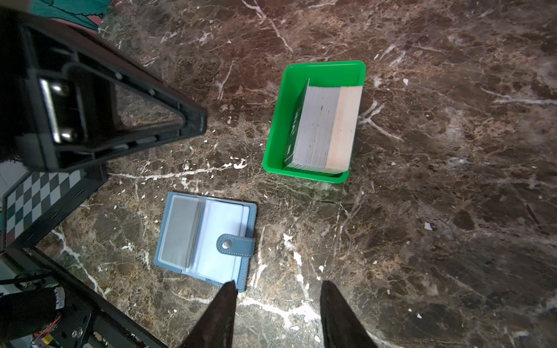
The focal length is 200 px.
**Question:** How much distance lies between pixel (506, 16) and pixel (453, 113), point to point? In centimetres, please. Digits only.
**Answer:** 11.4

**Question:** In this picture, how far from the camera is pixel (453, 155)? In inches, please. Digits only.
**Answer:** 7.9

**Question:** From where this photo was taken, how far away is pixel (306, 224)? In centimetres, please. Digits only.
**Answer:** 23.5

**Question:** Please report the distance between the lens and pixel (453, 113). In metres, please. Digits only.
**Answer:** 0.208

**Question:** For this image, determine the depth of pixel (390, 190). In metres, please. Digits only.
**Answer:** 0.213

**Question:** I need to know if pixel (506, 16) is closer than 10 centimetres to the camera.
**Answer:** nope

